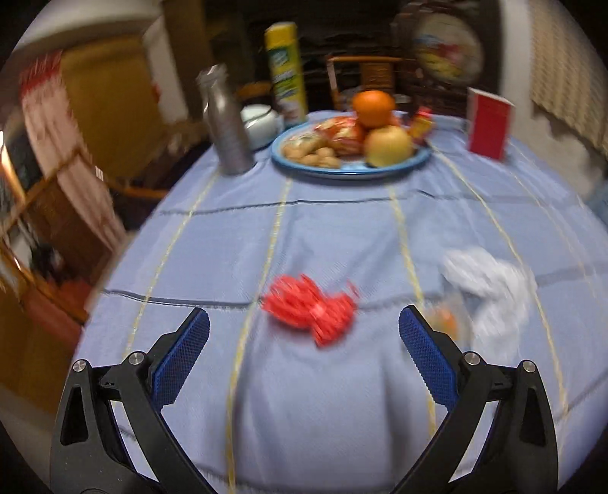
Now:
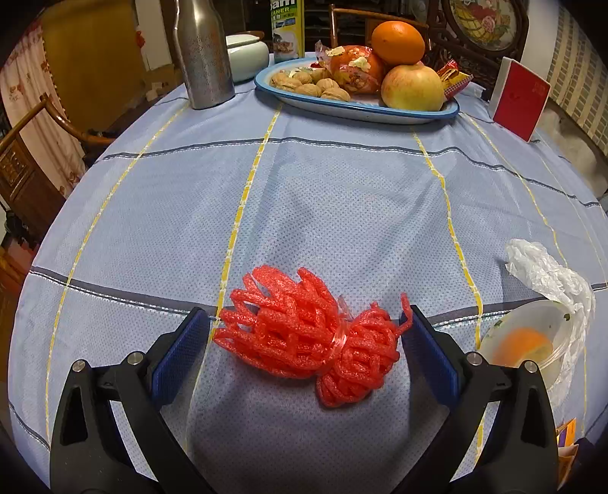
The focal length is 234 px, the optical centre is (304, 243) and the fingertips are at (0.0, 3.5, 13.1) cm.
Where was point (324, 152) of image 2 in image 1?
[322, 209]
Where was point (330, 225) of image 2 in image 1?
[323, 257]
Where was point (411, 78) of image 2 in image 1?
[382, 141]
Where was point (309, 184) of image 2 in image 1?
[313, 232]
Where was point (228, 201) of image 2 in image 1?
[262, 245]
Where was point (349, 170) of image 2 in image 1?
[338, 221]
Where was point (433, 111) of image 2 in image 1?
[403, 162]
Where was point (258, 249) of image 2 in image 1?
[281, 272]
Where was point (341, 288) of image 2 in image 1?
[328, 289]
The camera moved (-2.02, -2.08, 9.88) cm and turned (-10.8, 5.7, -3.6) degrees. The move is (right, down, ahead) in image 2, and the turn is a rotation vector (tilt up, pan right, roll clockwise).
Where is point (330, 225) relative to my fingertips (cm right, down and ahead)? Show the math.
Same point in image 1: (323, 257)
Lens distortion: small
Without the rotation = (323, 257) rotated by (10.8, -5.7, 3.6) degrees = (300, 213)
Disparity in x = 300 - 330 = -30 px
Pixels from centre = 300 - 304 = -4 px
Depth = (focal length · move right - pixels from centre · move ahead) / disparity = (234 · (-2.02) - (-4) · 9.88) / (-30) = (-472.68 - (-39.52)) / (-30) = -433.16 / (-30) = 14.4 cm
Right of the camera = (x - centre x) · depth / focal length = (330 - 304) · 14.4 / 234 = 1.6 cm
Down from the camera = (y - centre y) · depth / focal length = (225 - 243) · 14.4 / 234 = -1.1 cm
Offset = (right, down, depth) - fingertips = (1.6, -1.1, 14.4) - (0.0, 3.5, 13.1) = (1.6, -4.6, 1.3) cm
Would closing now pinch that exact spot? no
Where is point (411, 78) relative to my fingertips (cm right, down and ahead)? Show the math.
Same point in image 1: (382, 141)
Lens distortion: too large to triangulate
Depth ≈ 19.9 cm
Right of the camera ≈ 12.2 cm
Down from the camera ≈ -18.9 cm
Offset = (right, down, depth) - fingertips = (12.2, -18.9, 19.9) - (0.0, 3.5, 13.1) = (12.2, -22.4, 6.8) cm
Would closing now pinch that exact spot? no
